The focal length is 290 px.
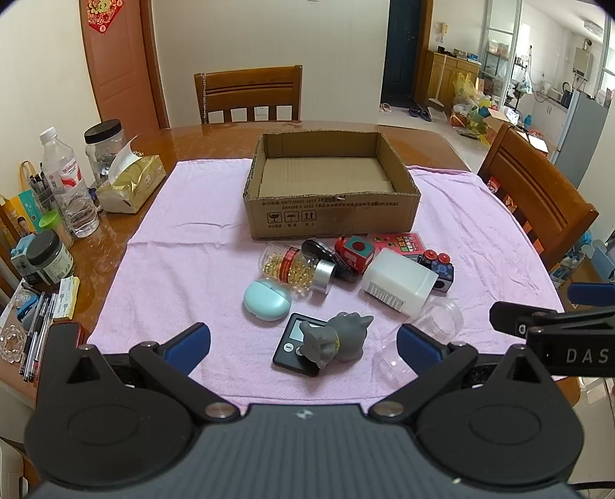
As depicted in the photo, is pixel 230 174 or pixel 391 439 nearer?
pixel 391 439

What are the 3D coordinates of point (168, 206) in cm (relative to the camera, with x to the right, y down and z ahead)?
(-25.4, -9.7, 48.8)

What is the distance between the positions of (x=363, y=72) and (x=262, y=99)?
1.408 metres

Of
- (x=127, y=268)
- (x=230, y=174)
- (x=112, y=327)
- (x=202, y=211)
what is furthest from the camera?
(x=230, y=174)

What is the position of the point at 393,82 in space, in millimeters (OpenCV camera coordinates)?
(1284, -2558, 3446)

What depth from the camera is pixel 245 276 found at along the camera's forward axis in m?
0.383

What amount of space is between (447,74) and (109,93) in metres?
3.782

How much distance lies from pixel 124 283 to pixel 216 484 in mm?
417

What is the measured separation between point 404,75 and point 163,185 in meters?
4.156

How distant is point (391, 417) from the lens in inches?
2.23

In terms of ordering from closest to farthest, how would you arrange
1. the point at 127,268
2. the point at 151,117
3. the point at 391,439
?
the point at 391,439 < the point at 127,268 < the point at 151,117

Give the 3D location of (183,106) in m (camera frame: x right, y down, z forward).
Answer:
(-1.026, -1.288, 2.025)

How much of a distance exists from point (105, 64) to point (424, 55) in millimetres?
3752

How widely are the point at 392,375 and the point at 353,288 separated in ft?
0.418

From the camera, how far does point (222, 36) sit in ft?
5.238

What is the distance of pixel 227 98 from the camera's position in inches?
35.19

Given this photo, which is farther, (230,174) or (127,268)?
(230,174)

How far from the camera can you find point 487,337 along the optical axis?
315 millimetres

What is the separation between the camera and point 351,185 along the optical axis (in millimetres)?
510

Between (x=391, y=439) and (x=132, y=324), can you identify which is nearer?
(x=391, y=439)

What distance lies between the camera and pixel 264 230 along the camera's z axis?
1.362ft

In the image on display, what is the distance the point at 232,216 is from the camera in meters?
0.467

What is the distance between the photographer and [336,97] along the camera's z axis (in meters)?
2.022
